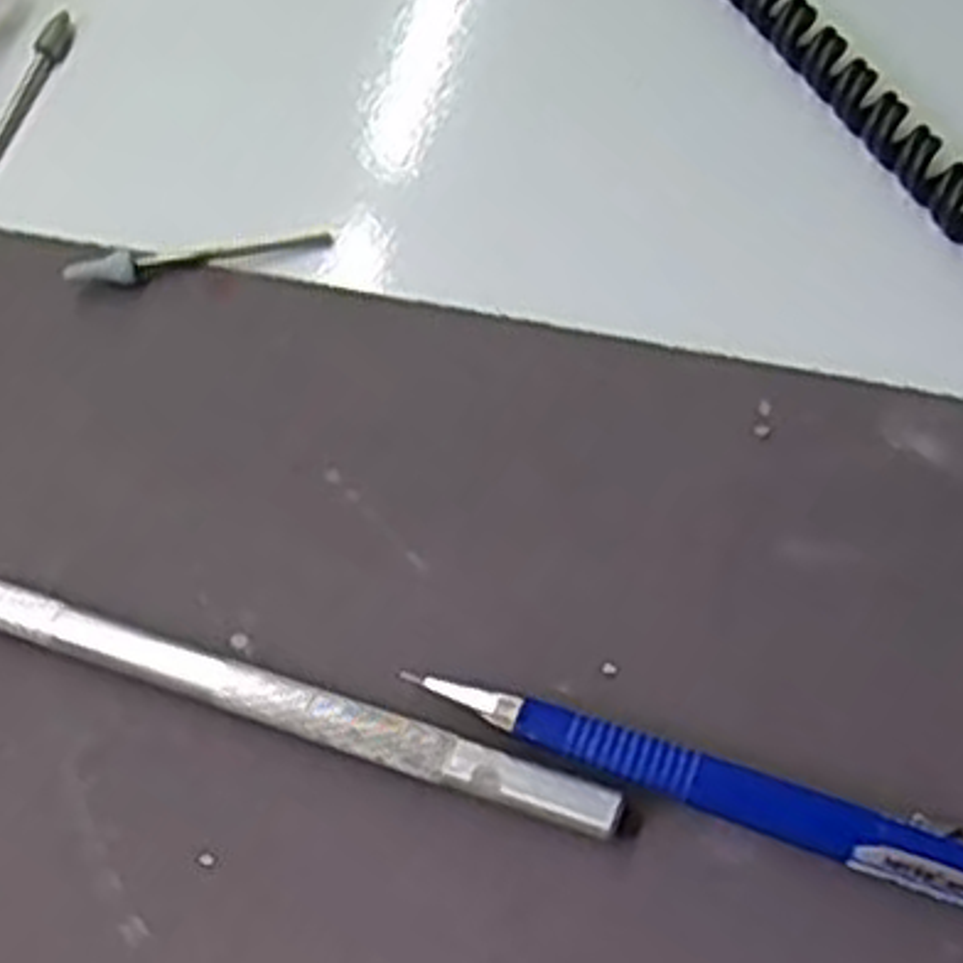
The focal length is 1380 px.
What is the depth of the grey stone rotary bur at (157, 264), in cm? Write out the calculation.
Endpoints: (63, 272), (332, 247)
Actual size ~ 5.1 cm
Size in the image = sqrt((332 - 63)**2 + (272 - 247)**2) = 270 px
Distance = focal length * actual size / size in the image = 1380 * 5.1 / 270 = 26.1 cm
